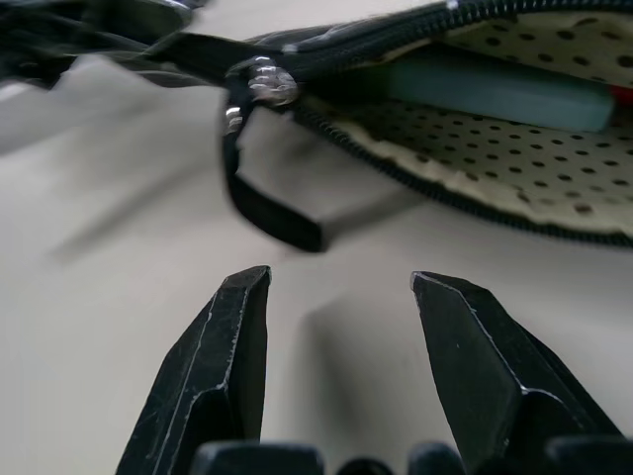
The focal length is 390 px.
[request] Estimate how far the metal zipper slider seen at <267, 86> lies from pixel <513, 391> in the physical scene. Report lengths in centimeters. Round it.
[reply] 9 centimeters
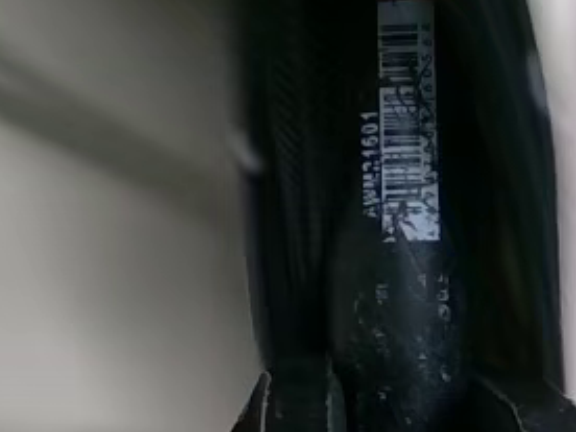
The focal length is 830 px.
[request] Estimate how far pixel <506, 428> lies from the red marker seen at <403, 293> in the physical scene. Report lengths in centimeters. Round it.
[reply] 2 centimeters
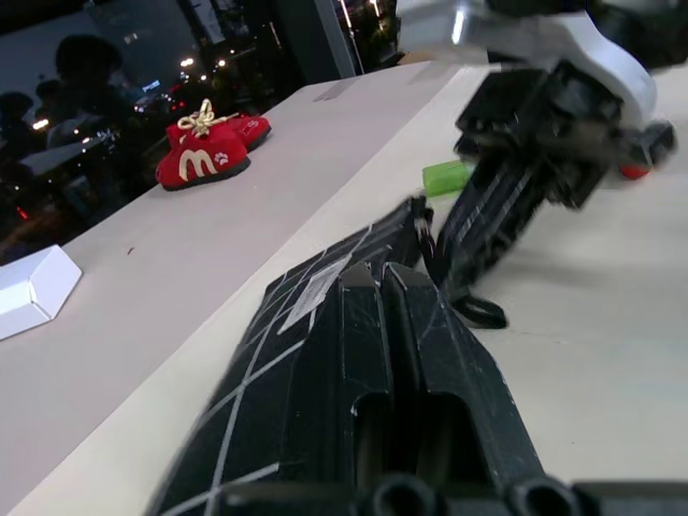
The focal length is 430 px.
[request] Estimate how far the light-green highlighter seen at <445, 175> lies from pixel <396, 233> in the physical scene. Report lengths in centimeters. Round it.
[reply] 17 centimeters
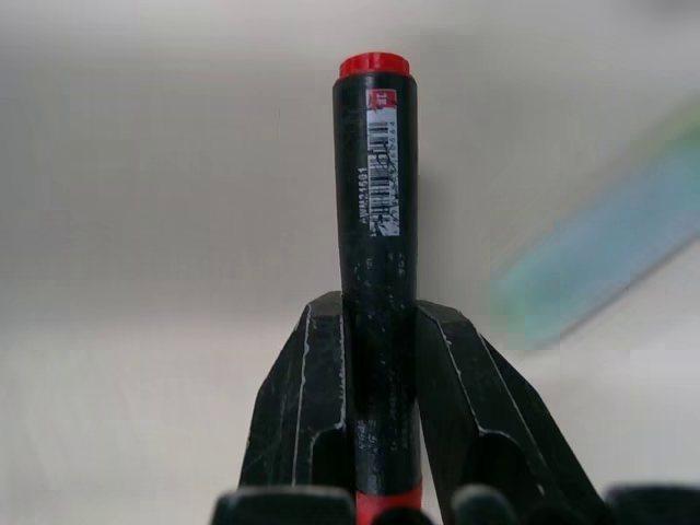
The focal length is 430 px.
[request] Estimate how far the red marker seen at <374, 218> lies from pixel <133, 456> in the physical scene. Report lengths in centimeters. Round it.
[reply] 10 centimeters
